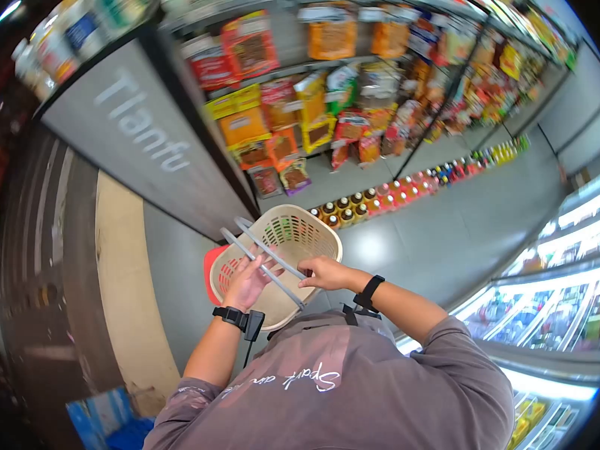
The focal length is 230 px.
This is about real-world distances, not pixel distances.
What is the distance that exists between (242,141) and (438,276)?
248.2cm

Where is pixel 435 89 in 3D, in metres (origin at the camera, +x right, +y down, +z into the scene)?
(0.762, -0.741, 0.951)

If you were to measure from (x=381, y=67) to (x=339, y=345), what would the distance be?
1.007 m

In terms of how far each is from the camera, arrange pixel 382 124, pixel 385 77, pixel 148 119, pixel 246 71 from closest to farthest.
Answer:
pixel 148 119 → pixel 246 71 → pixel 385 77 → pixel 382 124

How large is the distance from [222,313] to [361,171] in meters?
1.217

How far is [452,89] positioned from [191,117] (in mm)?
1360

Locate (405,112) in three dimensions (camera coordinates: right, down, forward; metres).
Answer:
(0.629, -0.651, 1.135)

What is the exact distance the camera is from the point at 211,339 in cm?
39.5

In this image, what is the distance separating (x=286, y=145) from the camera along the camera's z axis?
1.137m

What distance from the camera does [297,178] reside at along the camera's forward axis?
4.543 feet

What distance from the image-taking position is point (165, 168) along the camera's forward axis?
0.592 meters

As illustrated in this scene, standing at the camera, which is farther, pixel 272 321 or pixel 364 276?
pixel 272 321

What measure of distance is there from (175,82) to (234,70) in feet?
0.979

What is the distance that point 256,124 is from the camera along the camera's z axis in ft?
2.961

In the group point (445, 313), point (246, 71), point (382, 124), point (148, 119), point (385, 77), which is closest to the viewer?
point (445, 313)

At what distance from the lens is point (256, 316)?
464 millimetres

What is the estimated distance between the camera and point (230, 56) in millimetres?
536

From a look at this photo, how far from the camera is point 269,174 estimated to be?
1.275 m

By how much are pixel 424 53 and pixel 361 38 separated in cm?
33.3

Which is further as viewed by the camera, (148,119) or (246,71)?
(246,71)

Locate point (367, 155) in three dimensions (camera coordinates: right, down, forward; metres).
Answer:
(0.459, -0.463, 1.449)

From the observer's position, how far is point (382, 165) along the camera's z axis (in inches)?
57.66

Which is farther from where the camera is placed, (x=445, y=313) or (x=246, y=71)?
(x=246, y=71)
